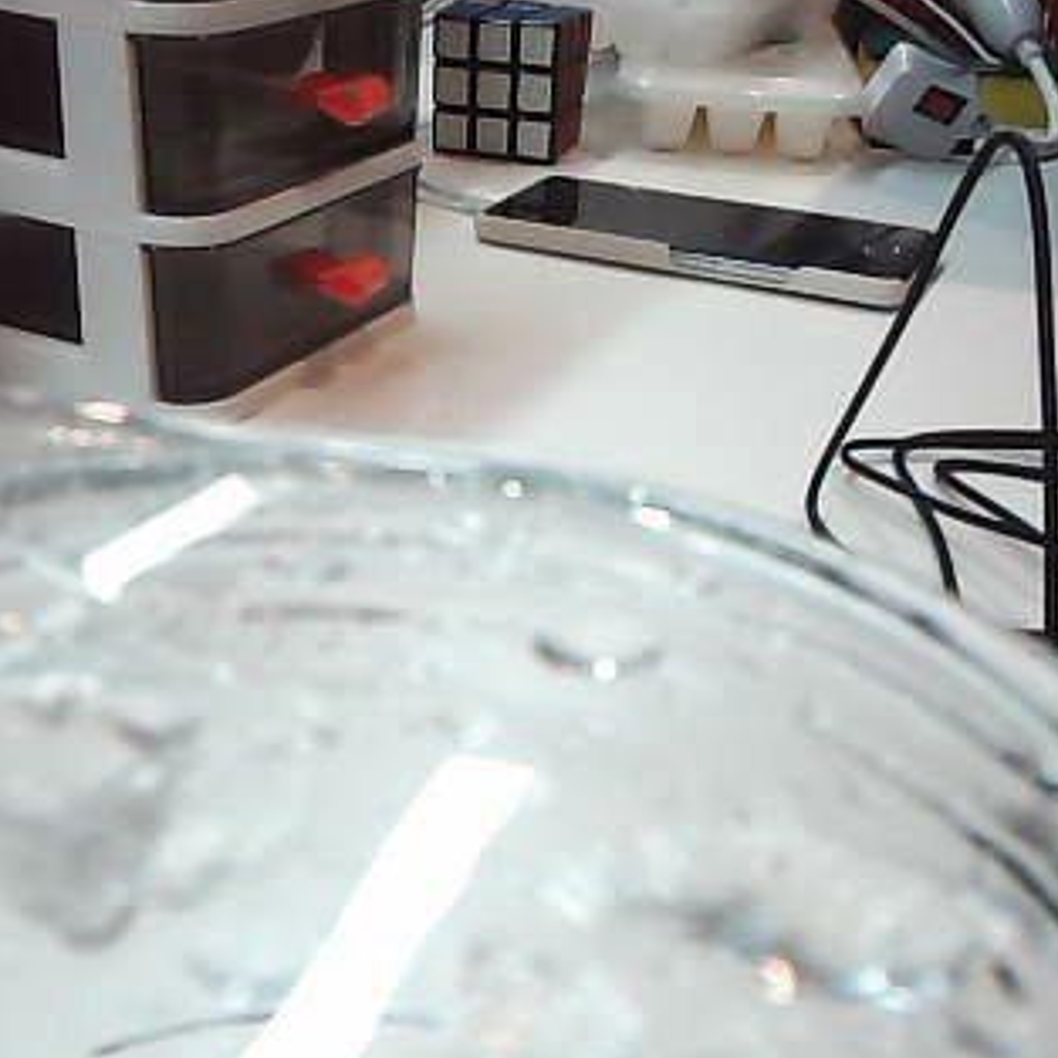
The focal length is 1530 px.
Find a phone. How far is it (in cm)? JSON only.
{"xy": [789, 251], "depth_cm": 55.4}
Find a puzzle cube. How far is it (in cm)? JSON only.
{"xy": [512, 59], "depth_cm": 66.5}
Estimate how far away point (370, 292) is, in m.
0.462
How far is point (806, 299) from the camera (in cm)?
53.9
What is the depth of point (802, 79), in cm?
70.9
